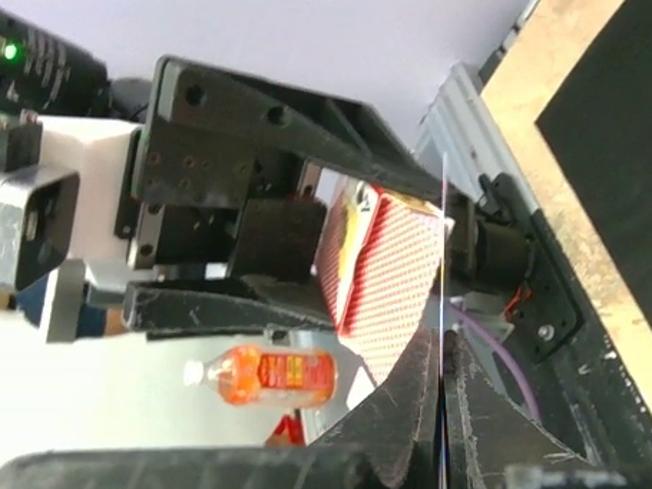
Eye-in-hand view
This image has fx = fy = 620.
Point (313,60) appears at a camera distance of 75 cm.
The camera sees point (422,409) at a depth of 9 cm.
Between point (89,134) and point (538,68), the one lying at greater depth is point (538,68).
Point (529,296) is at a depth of 56 cm.
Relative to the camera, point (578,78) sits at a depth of 56 cm.
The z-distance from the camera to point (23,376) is 257 cm.
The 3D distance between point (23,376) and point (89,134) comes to 257 cm.
